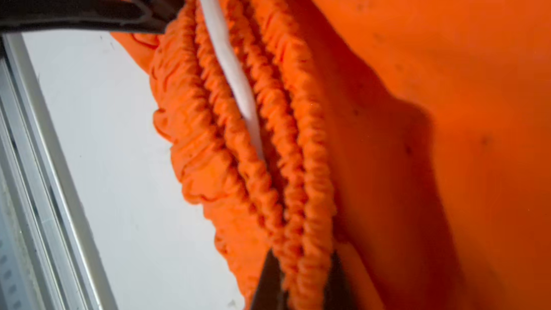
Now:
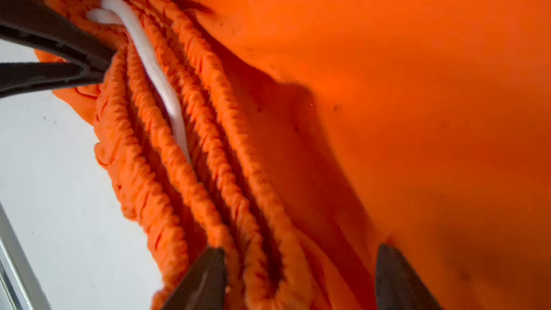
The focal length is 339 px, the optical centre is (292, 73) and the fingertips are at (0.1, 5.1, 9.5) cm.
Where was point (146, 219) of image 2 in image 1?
[217, 220]
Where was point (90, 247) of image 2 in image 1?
[137, 189]
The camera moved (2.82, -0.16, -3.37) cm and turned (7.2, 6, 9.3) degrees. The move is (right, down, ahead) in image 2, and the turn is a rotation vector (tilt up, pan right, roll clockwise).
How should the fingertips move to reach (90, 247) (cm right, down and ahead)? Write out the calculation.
Same point in image 1: (137, 189)
Lens distortion: small, but non-square pixels can throw off triangulation
Depth ~ 18.7 cm
Right of the camera ~ -11.2 cm
Down from the camera ~ 8.9 cm
Offset = (right, down, depth) - fingertips = (-11.2, 8.9, 18.7) - (0.1, 5.1, 9.5) = (-11.3, 3.8, 9.2) cm
Would the fingertips close on that exact spot? no
